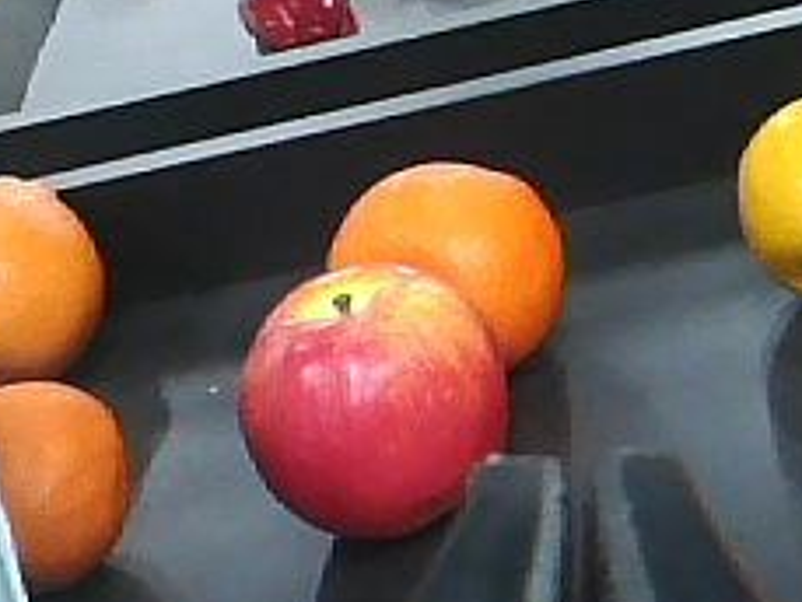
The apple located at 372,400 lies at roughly 59.3 cm from the camera.
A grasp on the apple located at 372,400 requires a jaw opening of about 9.2 cm.
